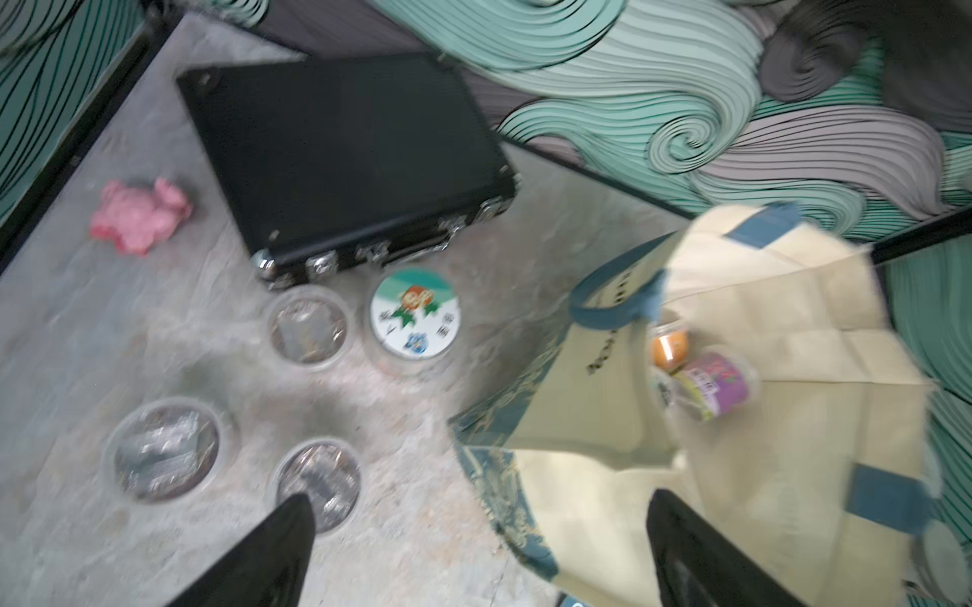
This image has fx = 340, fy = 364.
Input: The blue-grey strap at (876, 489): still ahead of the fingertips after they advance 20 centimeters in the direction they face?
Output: No.
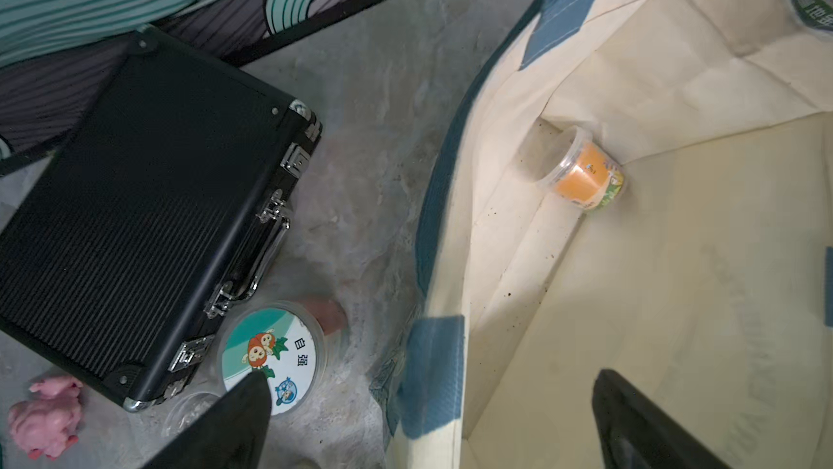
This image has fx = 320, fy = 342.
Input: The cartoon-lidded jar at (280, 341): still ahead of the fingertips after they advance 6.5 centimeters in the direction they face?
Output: Yes.
